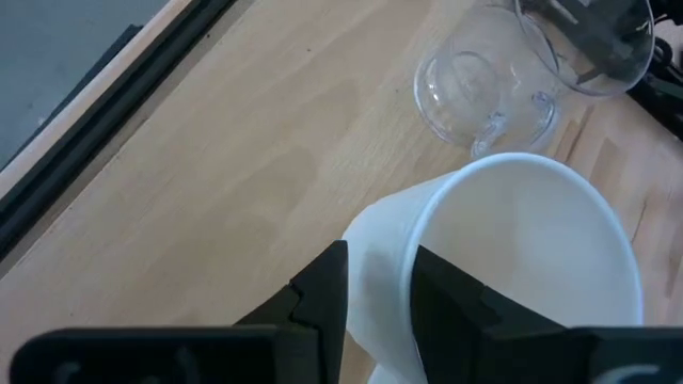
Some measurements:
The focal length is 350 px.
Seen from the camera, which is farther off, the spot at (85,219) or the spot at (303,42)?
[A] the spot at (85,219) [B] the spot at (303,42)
B
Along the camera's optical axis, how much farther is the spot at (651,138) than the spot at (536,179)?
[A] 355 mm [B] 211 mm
A
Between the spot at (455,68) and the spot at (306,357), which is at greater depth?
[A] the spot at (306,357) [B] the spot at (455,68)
B
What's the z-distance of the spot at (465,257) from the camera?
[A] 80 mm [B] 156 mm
B
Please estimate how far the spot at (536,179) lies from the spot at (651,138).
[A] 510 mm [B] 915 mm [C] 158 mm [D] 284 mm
A
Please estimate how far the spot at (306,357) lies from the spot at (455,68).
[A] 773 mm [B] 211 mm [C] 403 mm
B
